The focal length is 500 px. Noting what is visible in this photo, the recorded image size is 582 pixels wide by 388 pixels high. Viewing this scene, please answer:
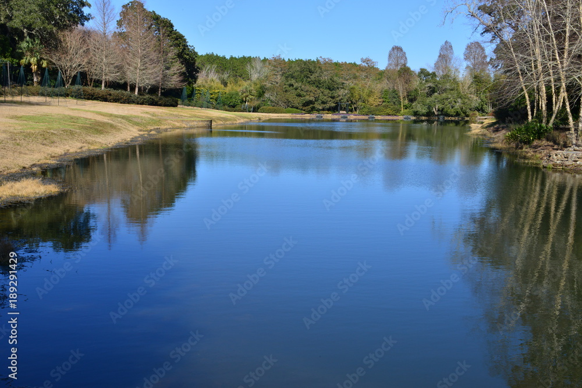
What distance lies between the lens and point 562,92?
83.3 feet

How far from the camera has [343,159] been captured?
26.3 m

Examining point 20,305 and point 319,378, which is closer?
point 319,378

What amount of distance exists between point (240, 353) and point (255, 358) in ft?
0.73

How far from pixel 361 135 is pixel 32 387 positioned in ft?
137

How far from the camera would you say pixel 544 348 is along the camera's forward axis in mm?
6484

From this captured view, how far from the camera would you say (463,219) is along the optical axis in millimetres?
13234

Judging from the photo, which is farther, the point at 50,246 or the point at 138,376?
the point at 50,246

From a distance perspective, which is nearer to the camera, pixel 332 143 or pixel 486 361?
pixel 486 361

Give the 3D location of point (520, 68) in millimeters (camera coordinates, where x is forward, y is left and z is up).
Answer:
(30438, -13901, 7631)

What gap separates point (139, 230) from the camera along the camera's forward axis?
37.7ft

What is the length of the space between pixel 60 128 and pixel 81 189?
12092 mm

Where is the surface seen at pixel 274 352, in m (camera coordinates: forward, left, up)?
(6.26, 0.21, -1.98)

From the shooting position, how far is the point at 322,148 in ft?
106

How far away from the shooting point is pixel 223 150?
29.2 metres

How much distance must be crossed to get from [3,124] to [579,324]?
76.2ft

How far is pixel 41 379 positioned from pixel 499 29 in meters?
34.3

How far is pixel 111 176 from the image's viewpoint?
58.2ft

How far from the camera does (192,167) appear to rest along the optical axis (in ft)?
71.8

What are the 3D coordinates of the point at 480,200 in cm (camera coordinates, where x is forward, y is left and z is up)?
(1577, -596, -22)

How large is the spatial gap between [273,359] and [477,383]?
7.81 feet

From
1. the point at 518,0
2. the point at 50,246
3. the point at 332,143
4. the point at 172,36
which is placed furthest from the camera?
the point at 172,36

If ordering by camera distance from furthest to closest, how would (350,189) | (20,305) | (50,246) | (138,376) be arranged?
(350,189) > (50,246) > (20,305) > (138,376)
